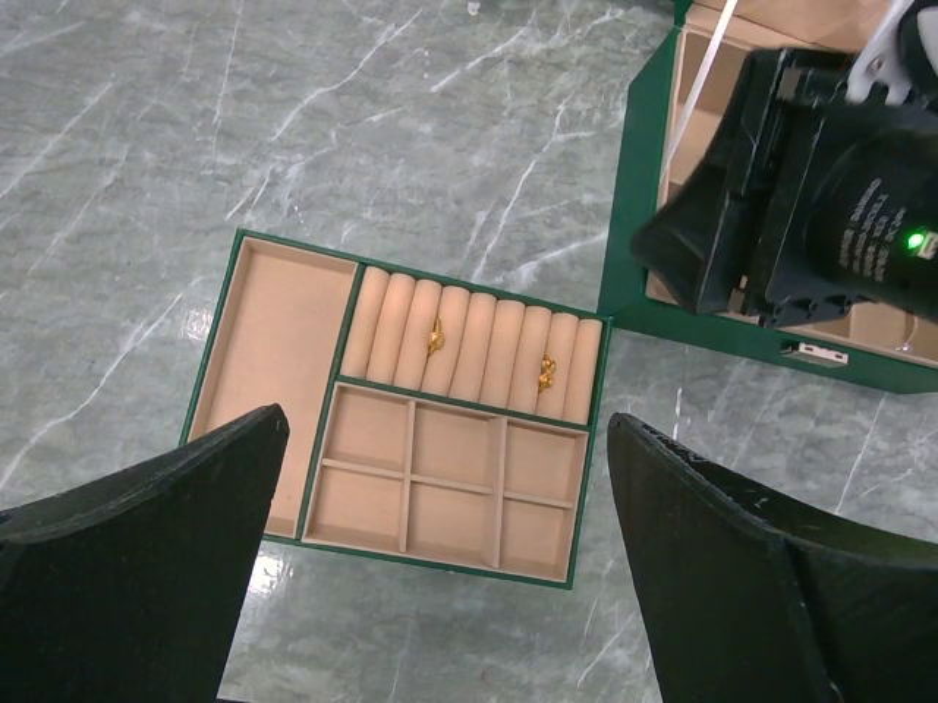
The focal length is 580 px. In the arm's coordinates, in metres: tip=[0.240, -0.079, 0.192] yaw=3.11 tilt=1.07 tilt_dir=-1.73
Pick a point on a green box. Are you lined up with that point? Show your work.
Green box: at (525, 497)
Spot straight below the gripper: (387, 441)
Gap right in the image: about 0.076 m
Gap up in the image: about -0.030 m
Image right, in the arm's axes = (cos(yaw), sin(yaw)) = (cos(3.11), sin(3.11)) = (-1.000, 0.032)
Image up, in the arm's axes = (-sin(yaw), cos(yaw)) = (-0.032, -1.000)
Move = gap right * image right + gap up * image up = 0.076 * (-1.000, 0.032) + (-0.030) * (-0.032, -1.000) = (-0.075, 0.032) m
New position = tip + move = (0.240, -0.079) + (-0.075, 0.032) = (0.165, -0.047) m
Length of the move = sqrt((-0.075)^2 + 0.032^2) = 0.082 m
Lined up (within 0.02 m)? 0.082 >= 0.02, so no
